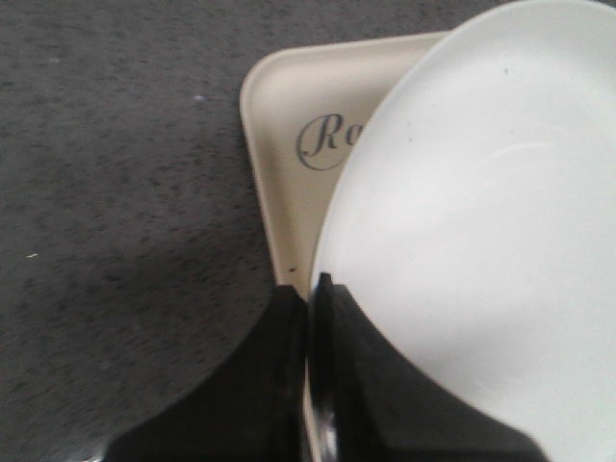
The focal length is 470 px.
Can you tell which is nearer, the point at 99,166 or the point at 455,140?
the point at 455,140

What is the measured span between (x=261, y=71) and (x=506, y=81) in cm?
13.8

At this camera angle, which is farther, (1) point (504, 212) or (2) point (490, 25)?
(1) point (504, 212)

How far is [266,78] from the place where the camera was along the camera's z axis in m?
0.263

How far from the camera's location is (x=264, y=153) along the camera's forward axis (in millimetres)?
255

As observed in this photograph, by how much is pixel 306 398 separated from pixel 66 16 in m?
0.232

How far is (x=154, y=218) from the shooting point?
0.238m

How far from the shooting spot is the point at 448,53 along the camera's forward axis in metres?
0.142

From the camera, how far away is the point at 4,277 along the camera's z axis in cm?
21.6

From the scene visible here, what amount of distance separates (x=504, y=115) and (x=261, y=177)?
0.125 m

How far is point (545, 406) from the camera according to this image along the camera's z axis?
0.172 meters

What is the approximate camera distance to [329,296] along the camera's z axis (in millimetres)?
111

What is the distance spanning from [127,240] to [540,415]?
0.192 metres

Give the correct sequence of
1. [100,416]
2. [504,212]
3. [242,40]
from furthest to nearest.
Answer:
[242,40]
[100,416]
[504,212]

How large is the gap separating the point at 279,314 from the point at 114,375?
0.150 meters

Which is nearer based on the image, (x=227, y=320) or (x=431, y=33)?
(x=227, y=320)

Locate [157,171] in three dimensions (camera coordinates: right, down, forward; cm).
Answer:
(-7.8, -1.9, 24.3)

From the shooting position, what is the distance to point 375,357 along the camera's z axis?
3.25 inches

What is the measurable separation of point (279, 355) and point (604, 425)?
0.161 meters

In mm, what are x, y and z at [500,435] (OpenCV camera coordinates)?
(24, 28, 60)

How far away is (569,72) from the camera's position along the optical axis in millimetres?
170

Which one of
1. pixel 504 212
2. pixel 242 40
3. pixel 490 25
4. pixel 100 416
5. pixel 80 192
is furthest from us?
pixel 242 40

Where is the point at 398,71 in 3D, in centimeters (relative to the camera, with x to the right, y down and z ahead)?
(5.4, -8.3, 28.6)
